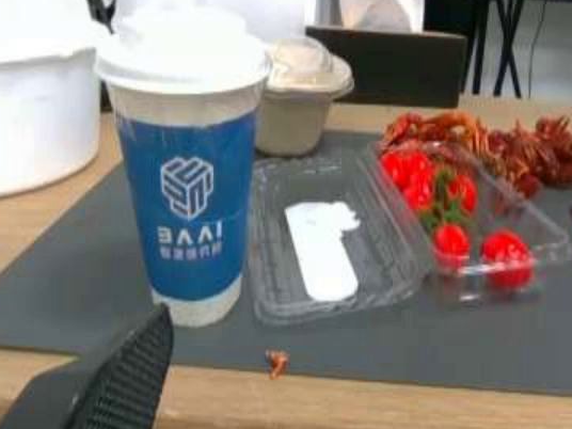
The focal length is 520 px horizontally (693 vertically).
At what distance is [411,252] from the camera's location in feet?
1.106

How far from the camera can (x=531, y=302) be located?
1.097 feet

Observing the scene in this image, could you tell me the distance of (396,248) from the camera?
1.166 ft

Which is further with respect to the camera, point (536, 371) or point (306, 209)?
point (306, 209)

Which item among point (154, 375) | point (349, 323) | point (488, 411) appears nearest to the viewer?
point (154, 375)

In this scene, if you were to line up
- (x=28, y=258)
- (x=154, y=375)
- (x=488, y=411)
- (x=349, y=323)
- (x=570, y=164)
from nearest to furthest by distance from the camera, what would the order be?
(x=154, y=375) → (x=488, y=411) → (x=349, y=323) → (x=28, y=258) → (x=570, y=164)

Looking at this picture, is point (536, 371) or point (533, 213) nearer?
point (536, 371)

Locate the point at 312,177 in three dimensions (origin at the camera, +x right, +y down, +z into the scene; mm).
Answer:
(26, -25, 491)

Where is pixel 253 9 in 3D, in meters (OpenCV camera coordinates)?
(-0.047, -0.236, 0.823)

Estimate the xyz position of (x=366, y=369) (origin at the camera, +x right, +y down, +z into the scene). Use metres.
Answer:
(0.045, 0.064, 0.281)

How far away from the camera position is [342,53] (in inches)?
29.48

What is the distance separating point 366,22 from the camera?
30.19 inches

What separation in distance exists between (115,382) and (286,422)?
0.554 ft

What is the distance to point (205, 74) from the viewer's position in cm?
25.5

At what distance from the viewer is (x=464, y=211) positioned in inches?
16.17

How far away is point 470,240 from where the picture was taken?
382 millimetres

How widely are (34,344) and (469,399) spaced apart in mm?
240

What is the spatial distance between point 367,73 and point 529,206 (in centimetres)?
41.4

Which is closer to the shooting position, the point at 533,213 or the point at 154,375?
the point at 154,375

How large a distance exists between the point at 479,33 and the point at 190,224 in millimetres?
2245

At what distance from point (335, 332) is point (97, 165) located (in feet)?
1.051

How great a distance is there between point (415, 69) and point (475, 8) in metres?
1.717

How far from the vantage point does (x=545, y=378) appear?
10.73 inches
